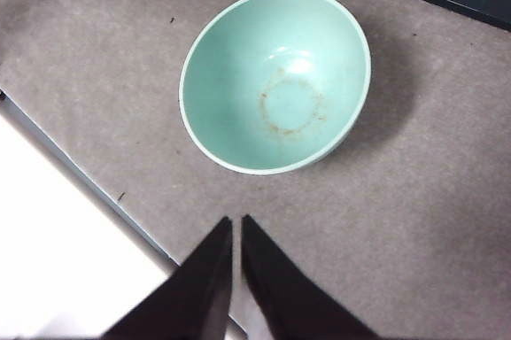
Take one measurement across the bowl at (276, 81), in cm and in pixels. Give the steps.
Actual size ≈ 11.7 cm
Edges: (179, 81), (369, 81)
Apparent size = 369 - 179 = 190 px
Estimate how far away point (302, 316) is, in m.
0.071
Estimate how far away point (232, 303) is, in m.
0.268
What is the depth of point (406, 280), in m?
0.235
